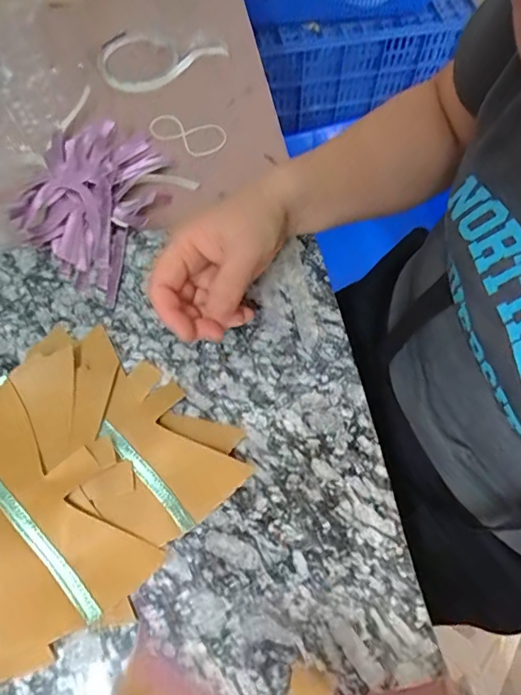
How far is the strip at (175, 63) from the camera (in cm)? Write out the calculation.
Edge pixels: (99, 50), (228, 56)
Actual span ≈ 13.7 cm
Span in pixels = √((228 − 99)² + (56 − 50)²) = 129 px
Focal length ≈ 470 px
Depth = focal length × actual span / span in pixels = 470 × 13.7 / 129 = 49.9 cm
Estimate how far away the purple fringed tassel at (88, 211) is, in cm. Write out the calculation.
Edge pixels: (146, 138), (67, 274)
Actual span ≈ 13.7 cm
Span in pixels = √((146 − 67)² + (274 − 138)²) = 157 px
Depth = focal length × actual span / span in pixels = 470 × 13.7 / 157 = 41.0 cm
